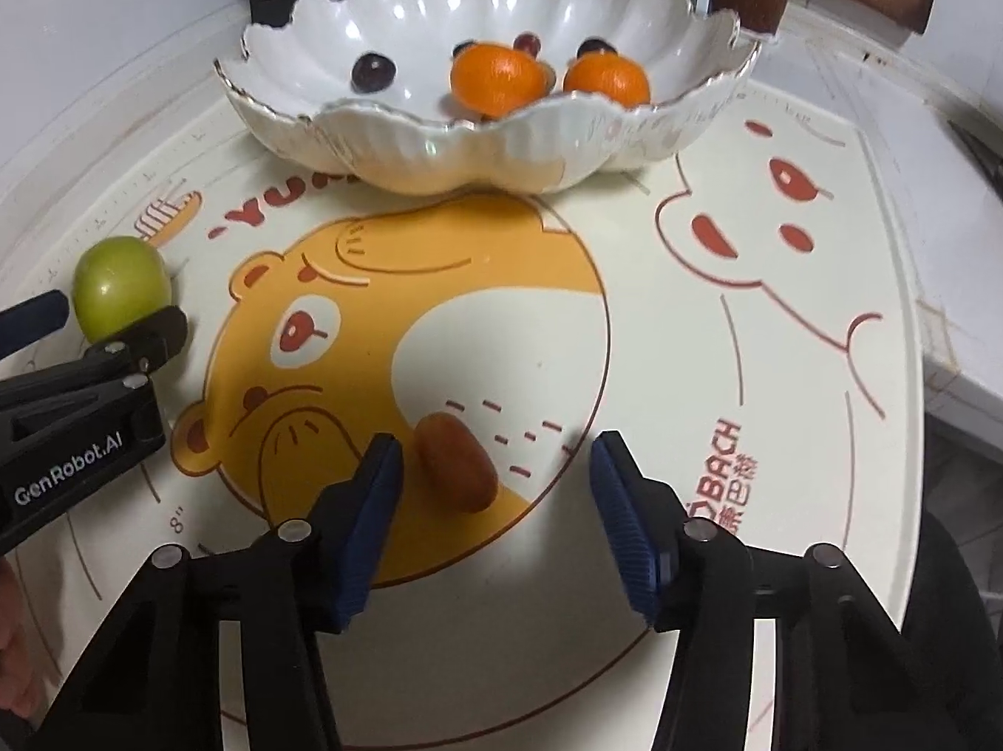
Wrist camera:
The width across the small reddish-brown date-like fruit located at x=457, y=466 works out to 18 millimetres.
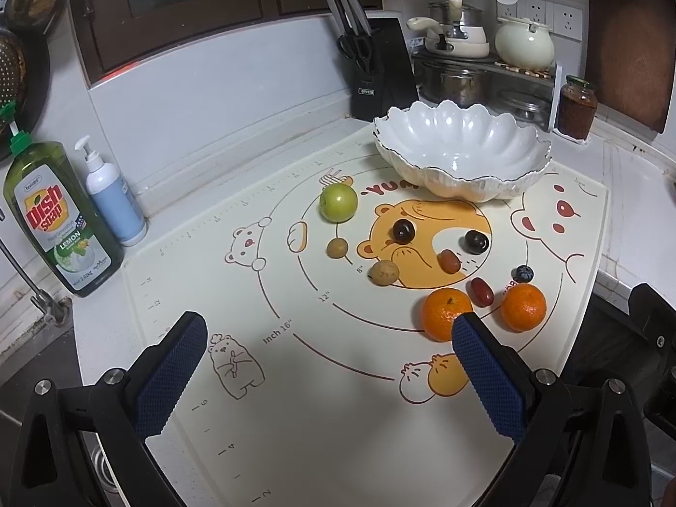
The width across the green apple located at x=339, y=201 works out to 46 millimetres.
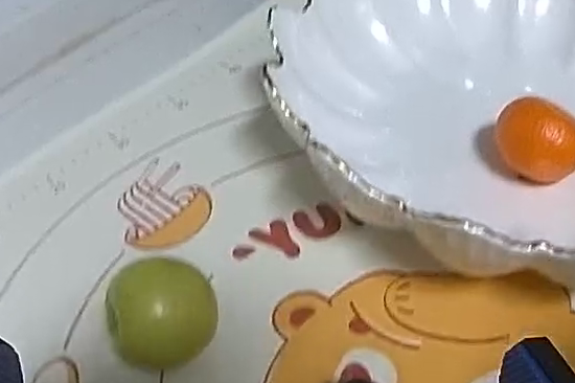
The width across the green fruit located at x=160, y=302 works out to 46 millimetres.
